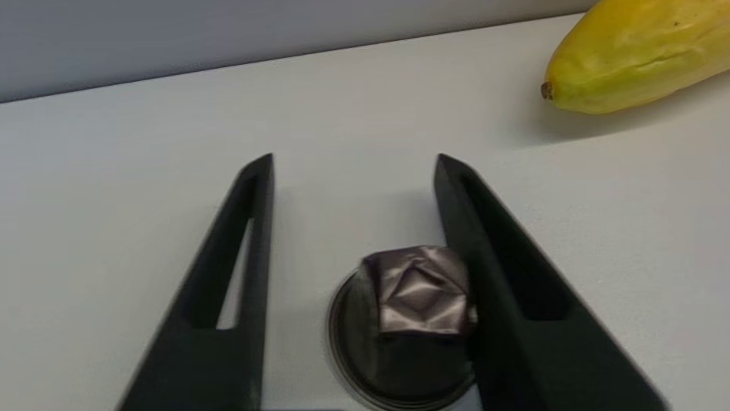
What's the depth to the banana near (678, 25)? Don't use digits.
thirteen centimetres

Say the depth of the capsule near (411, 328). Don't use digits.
eight centimetres

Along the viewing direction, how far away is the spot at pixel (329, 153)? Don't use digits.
fifteen centimetres

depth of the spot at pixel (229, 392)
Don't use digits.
six centimetres

